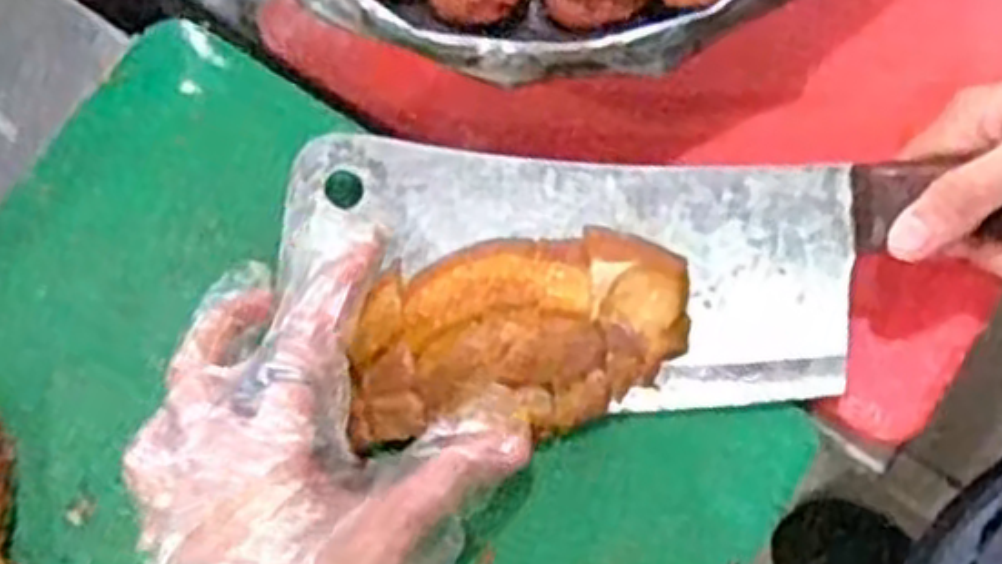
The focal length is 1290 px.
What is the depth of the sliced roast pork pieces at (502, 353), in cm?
43.7
